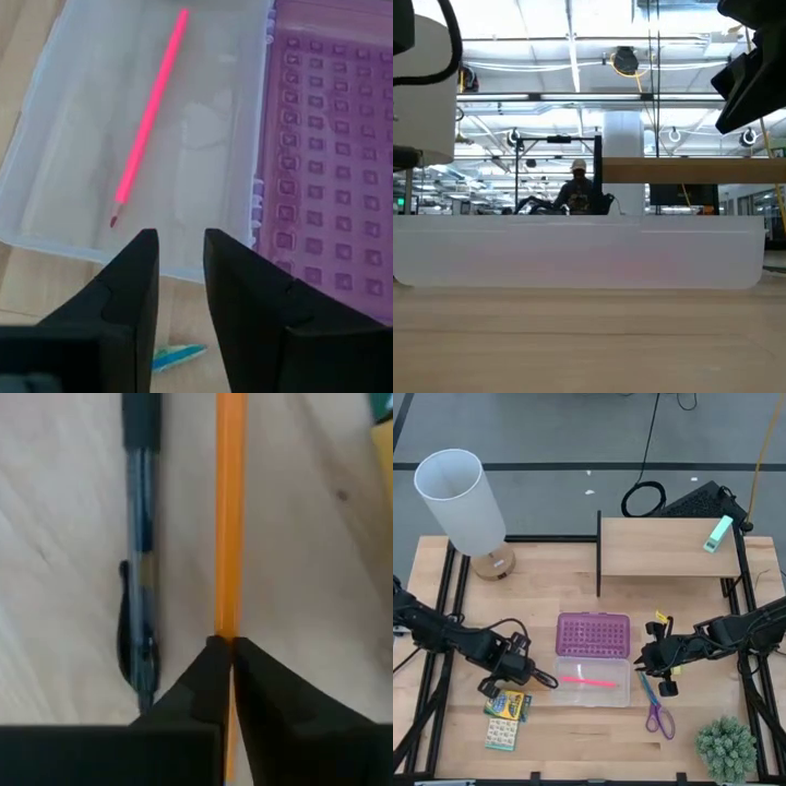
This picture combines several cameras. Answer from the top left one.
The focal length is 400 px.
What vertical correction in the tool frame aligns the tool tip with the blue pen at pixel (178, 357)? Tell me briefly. Roughly 10.1cm down.
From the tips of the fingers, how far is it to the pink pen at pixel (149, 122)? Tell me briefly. Looks like 15.7cm.
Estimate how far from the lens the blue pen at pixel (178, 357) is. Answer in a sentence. The camera is 20.1cm from the blue pen at pixel (178, 357).
